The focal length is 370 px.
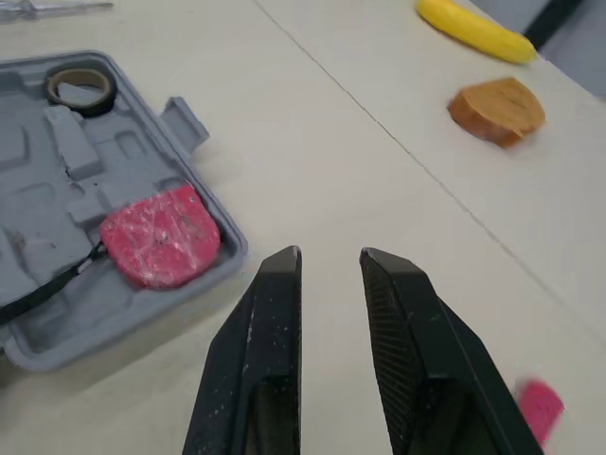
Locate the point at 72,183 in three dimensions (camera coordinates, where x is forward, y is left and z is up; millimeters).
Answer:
(219, 136, 29)

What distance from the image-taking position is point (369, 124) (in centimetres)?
33.9

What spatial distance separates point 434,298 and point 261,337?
32 mm

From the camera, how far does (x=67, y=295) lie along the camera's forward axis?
0.18 metres

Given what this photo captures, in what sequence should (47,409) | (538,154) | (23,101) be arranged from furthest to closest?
1. (538,154)
2. (23,101)
3. (47,409)

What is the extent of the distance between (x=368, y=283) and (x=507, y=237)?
269 mm

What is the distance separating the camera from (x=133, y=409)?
17.2 cm

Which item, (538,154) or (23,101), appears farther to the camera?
(538,154)

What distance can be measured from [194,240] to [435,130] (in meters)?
0.27

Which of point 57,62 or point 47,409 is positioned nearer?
point 47,409

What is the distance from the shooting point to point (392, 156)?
1.056 ft

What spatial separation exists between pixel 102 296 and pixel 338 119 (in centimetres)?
23.4

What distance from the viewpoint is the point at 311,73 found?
1.167 feet

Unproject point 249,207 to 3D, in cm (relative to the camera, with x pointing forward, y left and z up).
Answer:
(25.0, 3.5, 1.6)

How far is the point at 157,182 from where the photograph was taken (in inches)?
9.11

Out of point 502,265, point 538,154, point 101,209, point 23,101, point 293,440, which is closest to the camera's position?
point 293,440

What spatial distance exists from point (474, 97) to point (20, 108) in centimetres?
38.3

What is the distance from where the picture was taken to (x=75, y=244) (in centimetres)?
20.0

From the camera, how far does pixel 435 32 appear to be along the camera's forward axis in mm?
490

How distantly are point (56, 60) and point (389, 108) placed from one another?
0.28 metres

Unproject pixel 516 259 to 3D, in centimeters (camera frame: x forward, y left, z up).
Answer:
(29.9, -17.4, -2.2)

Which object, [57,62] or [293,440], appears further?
[57,62]

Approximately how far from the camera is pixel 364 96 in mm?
361
